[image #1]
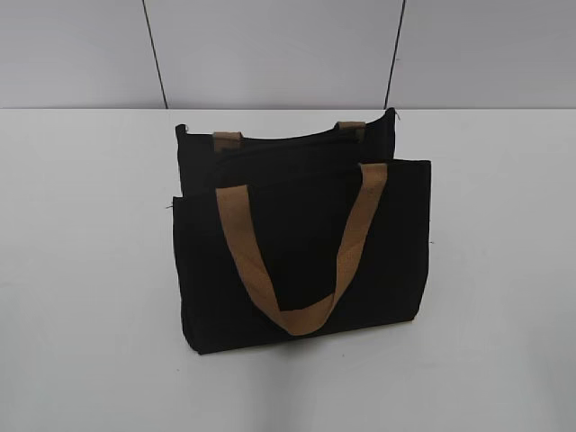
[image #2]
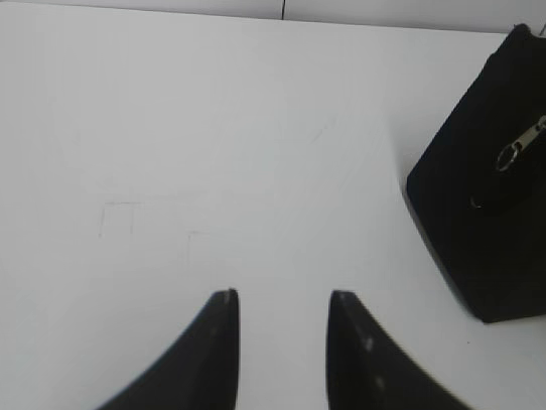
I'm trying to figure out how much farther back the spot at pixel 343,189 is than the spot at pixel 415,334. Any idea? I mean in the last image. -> 93 mm
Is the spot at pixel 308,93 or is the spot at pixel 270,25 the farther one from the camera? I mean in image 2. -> the spot at pixel 270,25
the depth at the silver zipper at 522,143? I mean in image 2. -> 308 mm
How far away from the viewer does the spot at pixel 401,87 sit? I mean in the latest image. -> 560 mm
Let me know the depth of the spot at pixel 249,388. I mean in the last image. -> 307 mm
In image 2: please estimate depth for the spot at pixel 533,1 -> 653 mm
